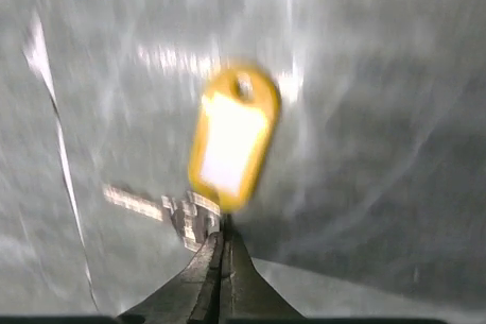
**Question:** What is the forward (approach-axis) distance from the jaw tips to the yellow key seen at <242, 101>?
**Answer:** Looking down the gripper's axis, the fingertips are behind the yellow key seen at <242, 101> by 1.3 centimetres.

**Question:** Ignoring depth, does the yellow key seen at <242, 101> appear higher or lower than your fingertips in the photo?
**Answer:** In the photo, the yellow key seen at <242, 101> appears higher than the fingertips.

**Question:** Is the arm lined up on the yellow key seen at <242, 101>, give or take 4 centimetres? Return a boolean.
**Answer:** false

